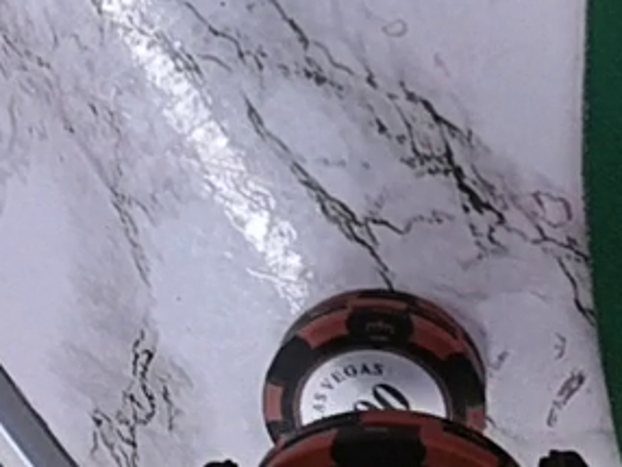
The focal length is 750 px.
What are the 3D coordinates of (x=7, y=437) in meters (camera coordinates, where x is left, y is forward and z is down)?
(0.070, 0.162, 0.049)

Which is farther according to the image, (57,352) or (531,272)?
(57,352)

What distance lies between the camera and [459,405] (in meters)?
0.127

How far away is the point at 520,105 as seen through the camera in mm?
119

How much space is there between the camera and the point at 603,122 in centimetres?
11.6

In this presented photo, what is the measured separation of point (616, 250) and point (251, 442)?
80mm

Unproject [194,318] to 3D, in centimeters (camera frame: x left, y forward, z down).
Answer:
(2.2, 14.2, 1.6)

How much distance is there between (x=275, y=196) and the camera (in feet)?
0.431

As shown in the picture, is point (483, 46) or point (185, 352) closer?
point (483, 46)

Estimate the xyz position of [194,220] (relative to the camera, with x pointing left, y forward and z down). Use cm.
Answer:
(2.1, 13.6, -0.2)

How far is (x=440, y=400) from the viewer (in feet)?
0.415

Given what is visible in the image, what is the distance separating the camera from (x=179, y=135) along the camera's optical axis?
0.431 feet

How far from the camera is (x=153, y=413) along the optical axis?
15.0 centimetres

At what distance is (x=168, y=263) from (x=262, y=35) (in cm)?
4.6

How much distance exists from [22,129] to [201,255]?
4.2cm

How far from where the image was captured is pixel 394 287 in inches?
5.22

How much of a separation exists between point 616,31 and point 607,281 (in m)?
0.043

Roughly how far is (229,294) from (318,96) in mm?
41

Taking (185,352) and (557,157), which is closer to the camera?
(557,157)

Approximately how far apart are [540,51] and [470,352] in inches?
2.09

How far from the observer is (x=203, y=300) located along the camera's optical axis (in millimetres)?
140
